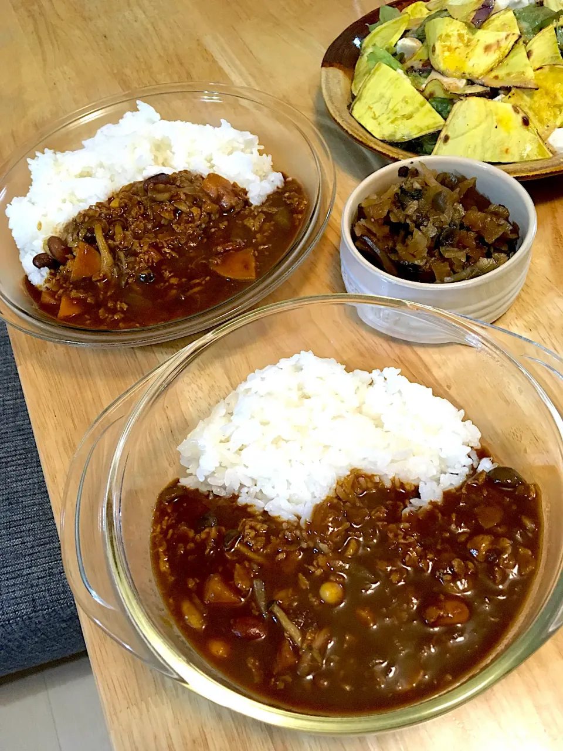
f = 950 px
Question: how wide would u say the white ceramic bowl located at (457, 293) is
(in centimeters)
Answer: 10.6

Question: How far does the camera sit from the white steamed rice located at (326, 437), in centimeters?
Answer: 46.3

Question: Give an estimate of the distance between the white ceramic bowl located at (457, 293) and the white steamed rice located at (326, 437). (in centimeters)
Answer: 9.8

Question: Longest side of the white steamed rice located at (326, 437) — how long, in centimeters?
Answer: 14.6

